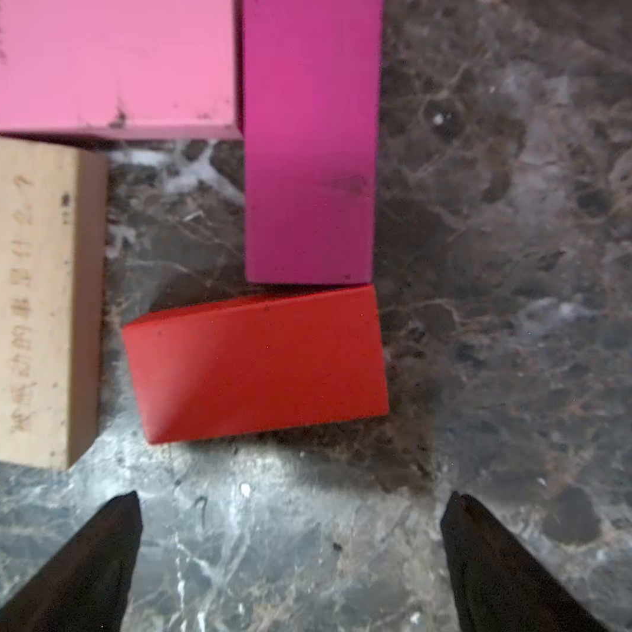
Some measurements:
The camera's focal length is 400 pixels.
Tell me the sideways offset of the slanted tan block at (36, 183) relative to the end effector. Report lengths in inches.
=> That's 2.3 in left.
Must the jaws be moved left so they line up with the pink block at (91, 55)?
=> Yes
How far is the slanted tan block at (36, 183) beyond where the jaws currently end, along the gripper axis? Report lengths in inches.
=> 1.1 in.
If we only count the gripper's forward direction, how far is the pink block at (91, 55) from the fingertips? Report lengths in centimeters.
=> 3.4 cm forward.
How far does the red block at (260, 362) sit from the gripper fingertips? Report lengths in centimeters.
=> Around 3.5 cm, I'd say.
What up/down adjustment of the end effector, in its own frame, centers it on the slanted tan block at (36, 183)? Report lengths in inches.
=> Move 2.6 in up.
